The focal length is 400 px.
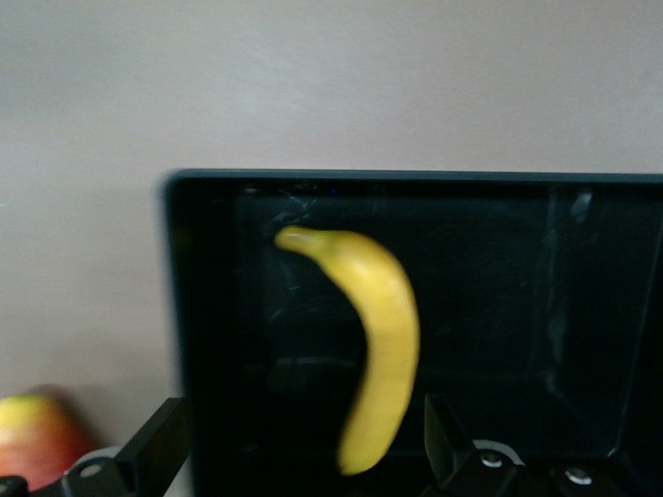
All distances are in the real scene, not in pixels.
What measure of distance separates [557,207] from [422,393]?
171 mm

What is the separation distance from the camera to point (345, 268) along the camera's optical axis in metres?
0.259

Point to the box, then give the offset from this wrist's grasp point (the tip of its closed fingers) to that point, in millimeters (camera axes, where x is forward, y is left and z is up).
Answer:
(207, 311), offset (72, 64, 28)

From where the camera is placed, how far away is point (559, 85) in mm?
261

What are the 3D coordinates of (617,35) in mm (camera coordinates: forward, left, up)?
(254, -180, 139)

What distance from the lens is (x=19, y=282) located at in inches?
11.63

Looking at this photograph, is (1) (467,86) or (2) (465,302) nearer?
(1) (467,86)

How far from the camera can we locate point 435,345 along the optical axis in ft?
1.000

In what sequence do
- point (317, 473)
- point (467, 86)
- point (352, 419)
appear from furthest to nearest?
point (317, 473) → point (352, 419) → point (467, 86)

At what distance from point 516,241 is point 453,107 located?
10.4cm

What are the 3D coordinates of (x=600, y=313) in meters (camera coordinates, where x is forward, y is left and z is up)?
(0.298, -0.199, -0.045)

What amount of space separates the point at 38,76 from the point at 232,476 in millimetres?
303

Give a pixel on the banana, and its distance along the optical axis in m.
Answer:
(378, 342), 0.265 m

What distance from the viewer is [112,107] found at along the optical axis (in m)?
0.266

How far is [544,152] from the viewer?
0.272 meters

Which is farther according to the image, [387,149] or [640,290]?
[640,290]

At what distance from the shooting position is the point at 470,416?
319 mm

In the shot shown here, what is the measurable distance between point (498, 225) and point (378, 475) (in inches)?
8.28

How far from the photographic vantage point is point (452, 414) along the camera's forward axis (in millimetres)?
131
